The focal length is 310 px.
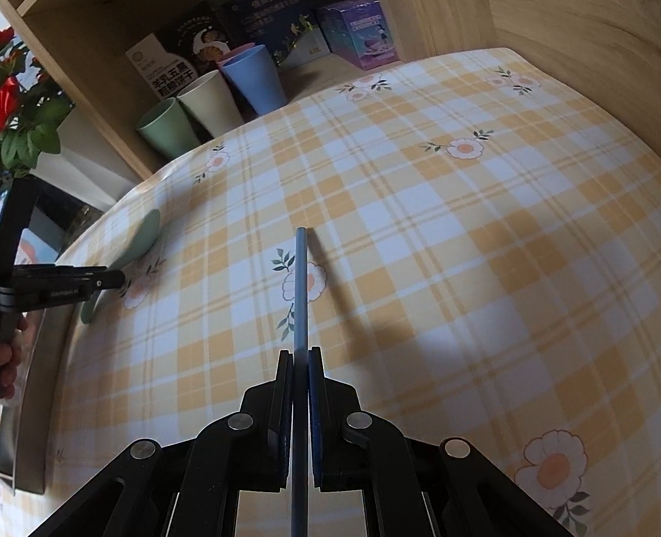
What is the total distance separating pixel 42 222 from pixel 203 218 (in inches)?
20.91

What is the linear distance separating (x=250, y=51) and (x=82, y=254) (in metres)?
0.402

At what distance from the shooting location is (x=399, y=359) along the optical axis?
0.488 ft

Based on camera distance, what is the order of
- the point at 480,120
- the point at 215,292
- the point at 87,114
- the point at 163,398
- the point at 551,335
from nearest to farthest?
the point at 551,335 < the point at 163,398 < the point at 215,292 < the point at 480,120 < the point at 87,114

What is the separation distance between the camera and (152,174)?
1.190 ft

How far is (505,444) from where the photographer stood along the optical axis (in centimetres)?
10.8

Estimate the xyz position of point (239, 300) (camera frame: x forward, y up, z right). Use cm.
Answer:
(20.5, -2.2, -6.2)

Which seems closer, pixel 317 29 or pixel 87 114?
pixel 87 114

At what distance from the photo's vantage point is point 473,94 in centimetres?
26.4

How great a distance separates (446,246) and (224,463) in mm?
162

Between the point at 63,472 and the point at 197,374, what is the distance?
19.9cm

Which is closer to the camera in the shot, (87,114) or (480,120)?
(480,120)

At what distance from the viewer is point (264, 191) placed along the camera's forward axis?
10.55 inches

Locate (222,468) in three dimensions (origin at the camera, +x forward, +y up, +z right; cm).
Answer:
(5.7, -4.5, -2.4)

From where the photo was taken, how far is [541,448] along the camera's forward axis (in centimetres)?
9.9

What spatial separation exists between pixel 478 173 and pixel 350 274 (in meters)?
0.122

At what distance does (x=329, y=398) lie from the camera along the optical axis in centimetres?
8.7

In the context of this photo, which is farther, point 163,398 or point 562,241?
point 163,398

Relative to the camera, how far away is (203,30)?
0.383m

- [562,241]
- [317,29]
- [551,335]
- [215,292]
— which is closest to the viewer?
[551,335]

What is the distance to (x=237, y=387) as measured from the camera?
0.549 feet

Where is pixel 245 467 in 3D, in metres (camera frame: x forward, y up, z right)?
(0.063, -0.049, -0.020)
